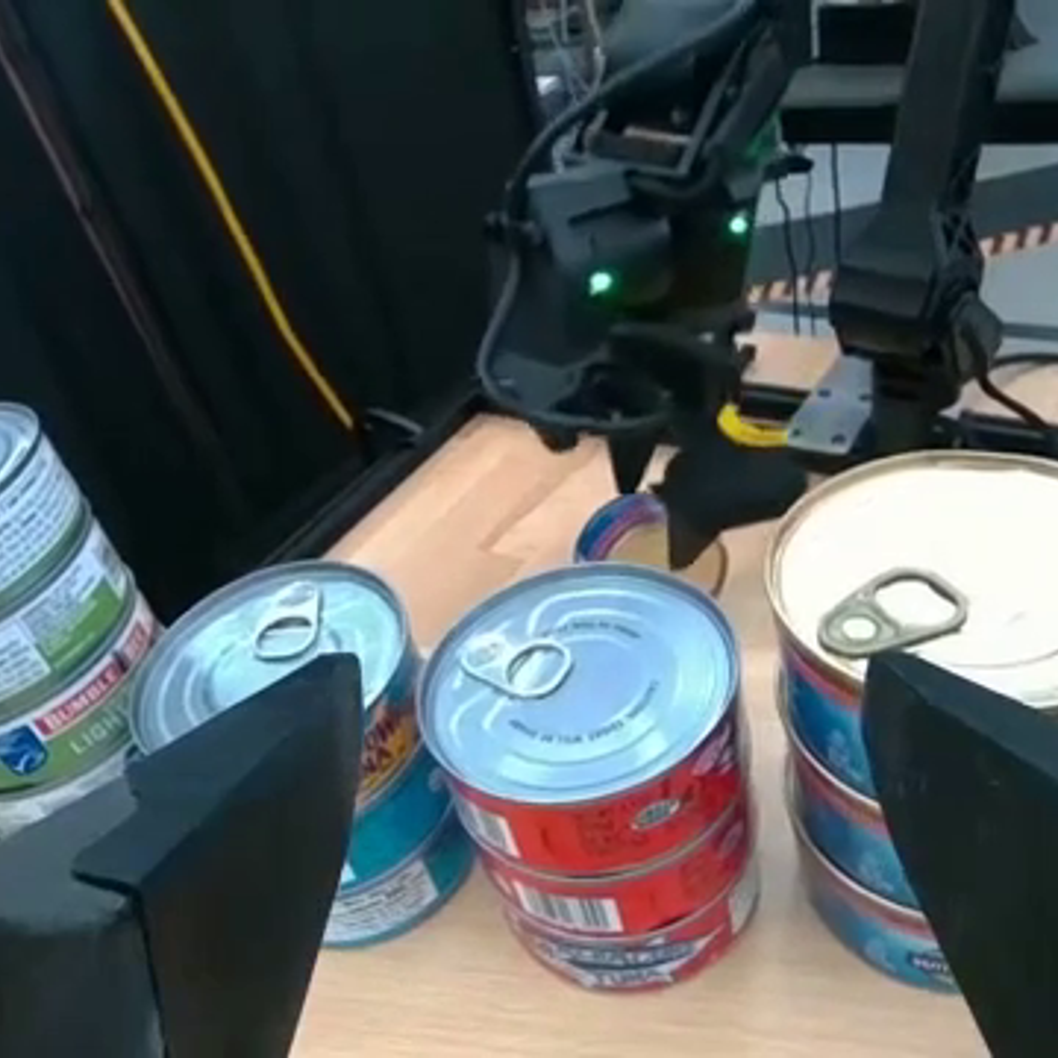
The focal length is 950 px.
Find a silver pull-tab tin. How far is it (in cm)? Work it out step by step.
Position in the image: (868, 627)
Opposite edges: (821, 635), (957, 589)
Size in pixels = √((957 - 821)² + (635 - 589)²) = 144 px
Physical size ≈ 3.2 cm
Distance = focal length · physical size / size in pixels = 950 · 3.2 / 144 = 21.1 cm
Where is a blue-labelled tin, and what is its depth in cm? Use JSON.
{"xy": [383, 906], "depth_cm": 30.0}
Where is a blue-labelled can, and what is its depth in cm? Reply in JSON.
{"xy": [312, 606], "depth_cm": 30.3}
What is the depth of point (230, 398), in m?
2.052
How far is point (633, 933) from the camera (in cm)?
25.7
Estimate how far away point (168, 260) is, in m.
1.857
